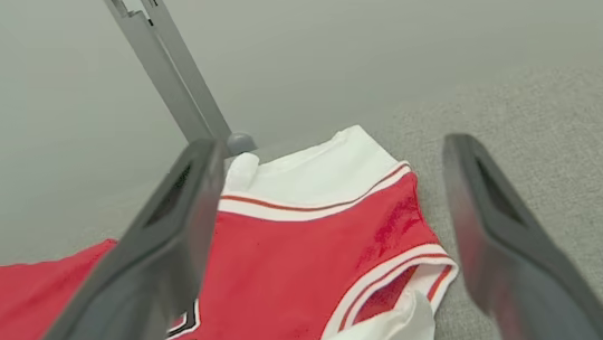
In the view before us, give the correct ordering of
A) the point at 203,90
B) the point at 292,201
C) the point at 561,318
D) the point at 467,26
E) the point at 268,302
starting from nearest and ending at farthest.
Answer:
the point at 561,318
the point at 268,302
the point at 292,201
the point at 467,26
the point at 203,90

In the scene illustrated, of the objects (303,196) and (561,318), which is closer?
(561,318)

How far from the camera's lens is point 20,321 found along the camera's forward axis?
41.4 cm

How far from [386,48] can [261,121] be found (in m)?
0.23

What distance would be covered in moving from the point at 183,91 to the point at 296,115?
0.587ft

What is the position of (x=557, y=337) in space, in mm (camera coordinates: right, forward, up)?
(31, 69, -20)

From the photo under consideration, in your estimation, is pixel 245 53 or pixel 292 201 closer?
pixel 292 201

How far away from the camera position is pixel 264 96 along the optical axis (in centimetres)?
84.9

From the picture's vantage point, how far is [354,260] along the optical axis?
0.33 metres

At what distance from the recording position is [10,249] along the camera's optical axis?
1.774 ft

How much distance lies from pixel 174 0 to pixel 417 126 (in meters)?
0.47

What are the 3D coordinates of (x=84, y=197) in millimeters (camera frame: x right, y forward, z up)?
(-372, 963, -46)

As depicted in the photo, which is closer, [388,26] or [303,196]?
[303,196]

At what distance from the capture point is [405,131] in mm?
445

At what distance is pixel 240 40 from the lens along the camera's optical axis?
2.620 ft

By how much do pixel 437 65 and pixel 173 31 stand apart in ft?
1.29

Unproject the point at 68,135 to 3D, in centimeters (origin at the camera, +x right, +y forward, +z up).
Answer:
(-37.7, 89.9, 5.6)

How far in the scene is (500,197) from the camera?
0.303ft

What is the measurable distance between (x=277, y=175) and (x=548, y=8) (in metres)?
0.54

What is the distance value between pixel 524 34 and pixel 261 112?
0.41 meters

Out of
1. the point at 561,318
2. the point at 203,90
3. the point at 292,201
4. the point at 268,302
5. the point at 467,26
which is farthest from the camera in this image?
the point at 203,90

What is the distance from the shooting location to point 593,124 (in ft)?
1.18

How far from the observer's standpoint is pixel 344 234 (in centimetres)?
34.6
